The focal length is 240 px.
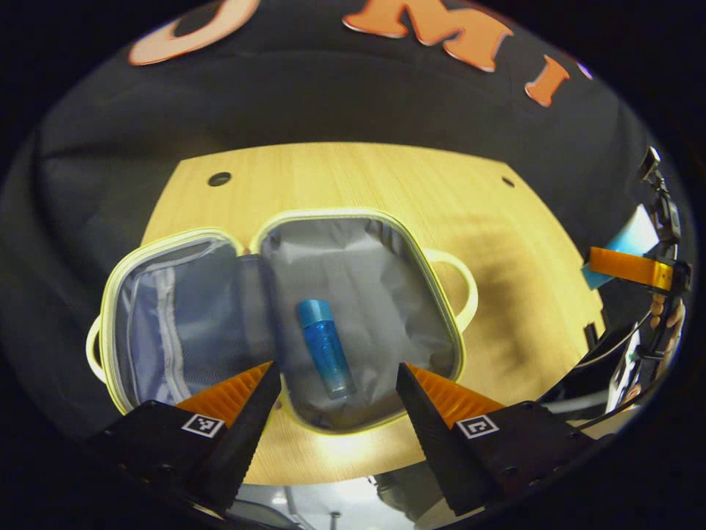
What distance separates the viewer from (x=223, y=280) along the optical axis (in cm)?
25.5

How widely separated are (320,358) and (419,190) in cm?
44.3

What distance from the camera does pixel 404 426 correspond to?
225mm

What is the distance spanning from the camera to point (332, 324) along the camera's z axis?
0.273 meters

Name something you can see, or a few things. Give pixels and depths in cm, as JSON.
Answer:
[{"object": "bottle", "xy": [326, 347], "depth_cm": 25.5}, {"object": "suitcase", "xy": [340, 228], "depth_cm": 33.3}]

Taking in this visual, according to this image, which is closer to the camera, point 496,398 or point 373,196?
point 496,398

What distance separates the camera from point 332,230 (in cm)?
33.1

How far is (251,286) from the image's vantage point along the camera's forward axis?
24.1cm

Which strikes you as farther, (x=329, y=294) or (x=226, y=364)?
(x=329, y=294)

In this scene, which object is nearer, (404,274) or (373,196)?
(404,274)

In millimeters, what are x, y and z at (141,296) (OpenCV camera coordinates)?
(-289, 48, 223)

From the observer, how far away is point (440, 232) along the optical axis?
422mm

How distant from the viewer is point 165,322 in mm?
220

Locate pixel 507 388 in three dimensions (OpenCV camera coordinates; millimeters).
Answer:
(236, 207, 251)

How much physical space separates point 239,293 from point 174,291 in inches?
4.17

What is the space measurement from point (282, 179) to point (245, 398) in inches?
19.06

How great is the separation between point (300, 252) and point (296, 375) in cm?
19.0

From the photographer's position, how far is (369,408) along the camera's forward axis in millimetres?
222
